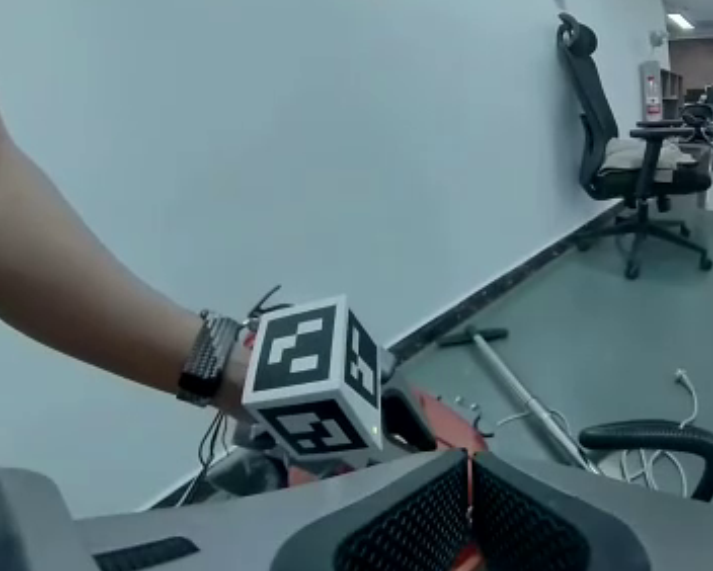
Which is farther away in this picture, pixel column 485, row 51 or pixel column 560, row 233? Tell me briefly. Pixel column 560, row 233 is deeper.
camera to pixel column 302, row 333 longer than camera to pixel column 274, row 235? No
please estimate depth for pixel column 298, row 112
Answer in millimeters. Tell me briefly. The camera is 755 millimeters from pixel column 298, row 112.
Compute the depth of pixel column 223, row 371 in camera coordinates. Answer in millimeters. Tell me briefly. I'd say 222 millimeters.
